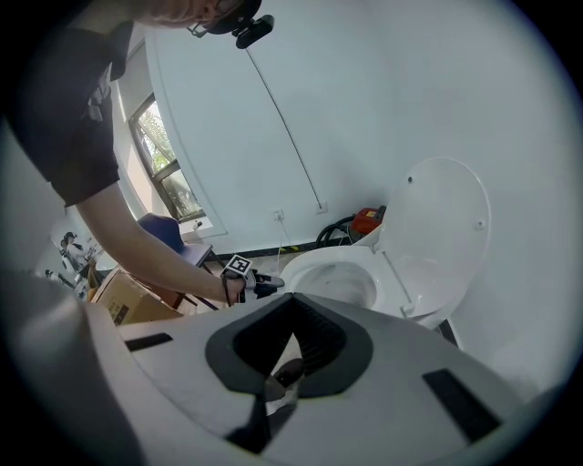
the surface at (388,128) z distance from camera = 66.3 centimetres
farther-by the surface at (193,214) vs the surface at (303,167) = 64.5 centimetres
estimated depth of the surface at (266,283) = 40.6 centimetres
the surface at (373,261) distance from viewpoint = 50.9 centimetres
